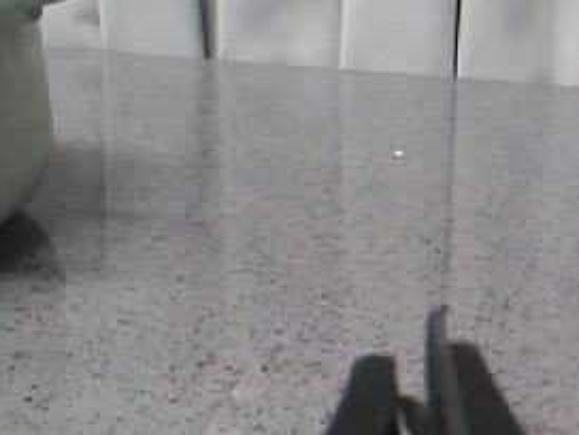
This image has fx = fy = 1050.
**I want to know how far the spot at (571, 18) is from the camera. In meters, please. Roughly is fine.**
0.75 m

**How far does the camera sit from the spot at (503, 60) (meters)? Roughly is fine.**
0.77 m

**What distance separates the spot at (41, 271) from the camera (meters)? Roughly is fine.**
0.45 m

**Find the distance between the spot at (186, 325) and the camera. In meters, please. Roughly is fine.**
0.40 m

**What is the true 3D distance from the spot at (571, 18) to the spot at (186, 325) (meters)? Roughly is fine.**
0.46 m

**Report the point-to-point distance between the spot at (41, 271) and the spot at (26, 365). In meters, please. Roughly is fine.**
0.08 m

**If I'm looking through this camera, how far away is the spot at (499, 305) (meters)? Roughly is fine.**
0.42 m

